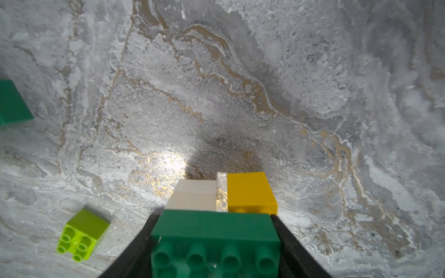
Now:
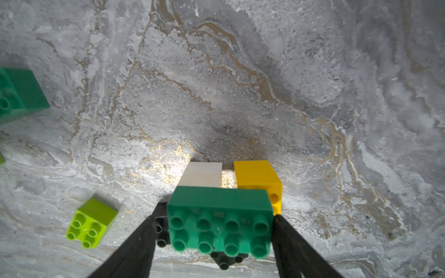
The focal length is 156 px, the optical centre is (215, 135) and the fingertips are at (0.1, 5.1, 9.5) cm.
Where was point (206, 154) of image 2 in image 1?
[198, 167]
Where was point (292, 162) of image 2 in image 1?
[291, 177]
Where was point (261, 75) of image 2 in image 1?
[256, 84]
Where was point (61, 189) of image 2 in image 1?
[51, 200]
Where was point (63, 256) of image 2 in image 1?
[59, 263]
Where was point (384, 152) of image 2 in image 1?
[394, 167]
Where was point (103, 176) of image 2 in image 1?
[92, 188]
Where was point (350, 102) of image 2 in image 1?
[357, 114]
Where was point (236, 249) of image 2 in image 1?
out of view
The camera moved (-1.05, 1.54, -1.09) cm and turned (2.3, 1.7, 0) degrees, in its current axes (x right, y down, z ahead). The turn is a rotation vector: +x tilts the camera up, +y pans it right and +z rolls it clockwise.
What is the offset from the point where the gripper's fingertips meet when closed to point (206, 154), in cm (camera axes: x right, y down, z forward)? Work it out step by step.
Same point in image 1: (198, 167)
Lens distortion: small
With the camera's turn undone = (198, 167) rotated by (-2.3, -1.7, 0) degrees = (193, 174)
Shift in y = 174 - 154 = 20 px
Pixels from centre = 174 - 135 = 39 px
Depth = (focal length * move down - pixels from centre * move ahead) / shift = (156 * 1.54 - 39 * (-1.09)) / 20 = (240.24 - (-42.51)) / 20 = 282.75 / 20 = 14.1 cm
Right of the camera: about -0.8 cm
Down from the camera: about 1.5 cm
Offset = (right, down, depth) - fingertips = (-0.8, 1.5, 14.1) - (0.1, 5.1, 9.5) = (-0.9, -3.6, 4.6) cm
Would the fingertips close on that exact spot? no
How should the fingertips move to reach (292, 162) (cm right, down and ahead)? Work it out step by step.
Same point in image 1: (291, 177)
Lens distortion: small
With the camera's turn undone = (291, 177) rotated by (-2.3, -1.7, 0) degrees = (286, 183)
Shift in y = 183 - 162 = 21 px
Pixels from centre = 183 - 135 = 48 px
Depth = (focal length * move down - pixels from centre * move ahead) / shift = (156 * 1.54 - 48 * (-1.09)) / 21 = (240.24 - (-52.32)) / 21 = 292.56 / 21 = 13.9 cm
Right of the camera = (x - centre x) * depth / focal length = (292 - 215) * 13.9 / 156 = 6.9 cm
Down from the camera = (y - centre y) * depth / focal length = (162 - 135) * 13.9 / 156 = 2.4 cm
Offset = (right, down, depth) - fingertips = (6.9, 2.4, 13.9) - (0.1, 5.1, 9.5) = (6.8, -2.7, 4.4) cm
Would the fingertips close on that exact spot? no
